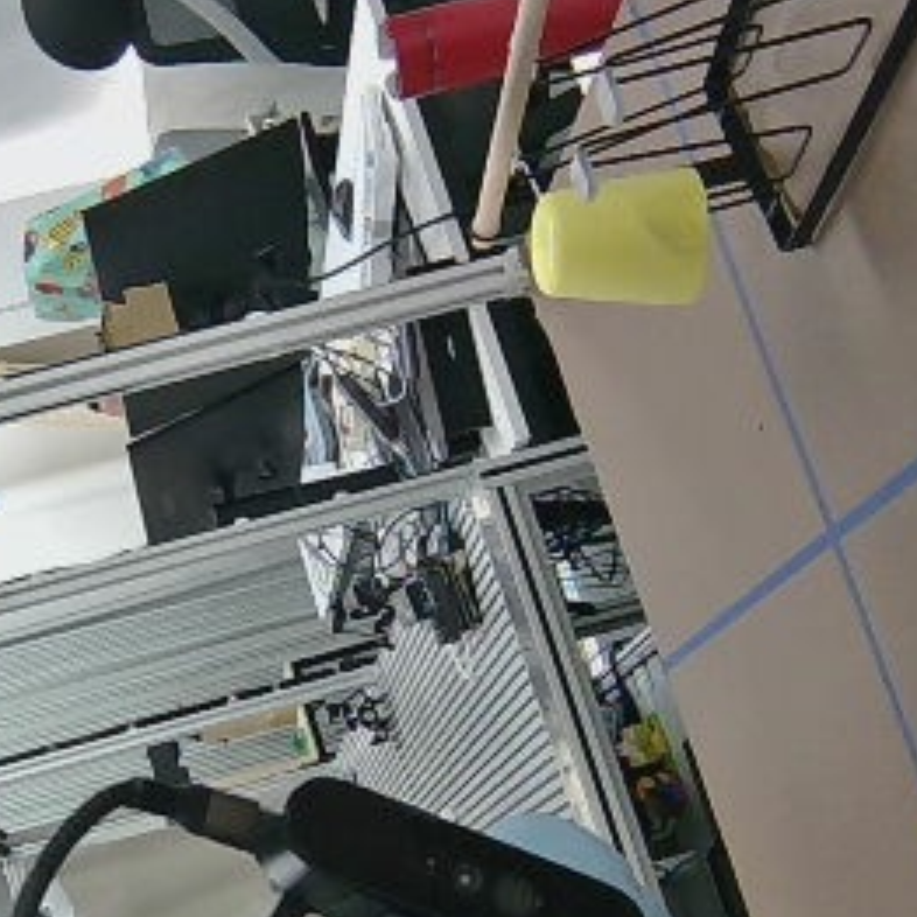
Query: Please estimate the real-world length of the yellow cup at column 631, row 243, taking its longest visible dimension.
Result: 0.096 m.
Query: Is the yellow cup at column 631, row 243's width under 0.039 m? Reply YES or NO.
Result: NO.
